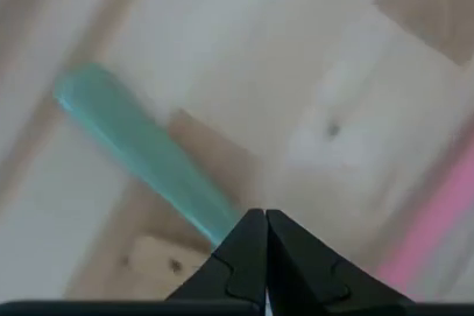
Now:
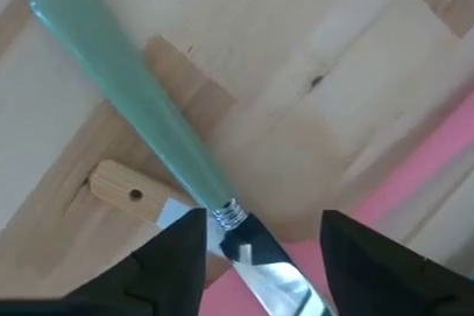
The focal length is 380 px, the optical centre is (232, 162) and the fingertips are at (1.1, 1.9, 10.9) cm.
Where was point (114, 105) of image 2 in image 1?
[145, 180]
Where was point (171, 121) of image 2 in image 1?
[201, 187]
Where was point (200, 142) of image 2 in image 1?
[233, 204]
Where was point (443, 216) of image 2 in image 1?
out of view
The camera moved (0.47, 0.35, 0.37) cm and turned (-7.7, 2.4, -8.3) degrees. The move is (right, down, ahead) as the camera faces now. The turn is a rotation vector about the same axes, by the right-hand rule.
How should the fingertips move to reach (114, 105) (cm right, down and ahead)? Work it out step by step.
Match in image 1: (145, 180)
Lens distortion: small
Corrected for the turn = (145, 180) rotated by (7.7, -2.4, 8.3) degrees = (130, 115)
Shift in x = 130 - 114 = 16 px
Pixels from centre = 130 - 232 = -102 px
Depth = (focal length · move right - pixels from centre · move ahead) / shift = (380 · 0.47 - (-102) · 0.37) / 16 = (178.6 - (-37.74)) / 16 = 216.34 / 16 = 13.5 cm
Right of the camera = (x - centre x) · depth / focal length = (114 - 232) · 13.5 / 380 = -4.2 cm
Down from the camera = (y - centre y) · depth / focal length = (105 - 162) · 13.5 / 380 = -2.0 cm
From the fingertips = (right, down, depth) - fingertips = (-4.2, -2.0, 13.5) - (1.1, 1.9, 10.9) = (-5.3, -3.9, 2.6) cm
Would the fingertips close on that exact spot? no
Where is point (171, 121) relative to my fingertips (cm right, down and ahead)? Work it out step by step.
Match in image 1: (201, 187)
Lens distortion: small
Corrected for the turn = (201, 187) rotated by (7.7, -2.4, 8.3) degrees = (185, 130)
Shift in x = 185 - 171 = 14 px
Pixels from centre = 185 - 232 = -47 px
Depth = (focal length · move right - pixels from centre · move ahead) / shift = (380 · 0.47 - (-47) · 0.37) / 14 = (178.6 - (-17.39)) / 14 = 195.99 / 14 = 14.0 cm
Right of the camera = (x - centre x) · depth / focal length = (171 - 232) · 14.0 / 380 = -2.2 cm
Down from the camera = (y - centre y) · depth / focal length = (121 - 162) · 14.0 / 380 = -1.5 cm
From the fingertips = (right, down, depth) - fingertips = (-2.2, -1.5, 14.0) - (1.1, 1.9, 10.9) = (-3.3, -3.4, 3.1) cm
Would the fingertips close on that exact spot? no
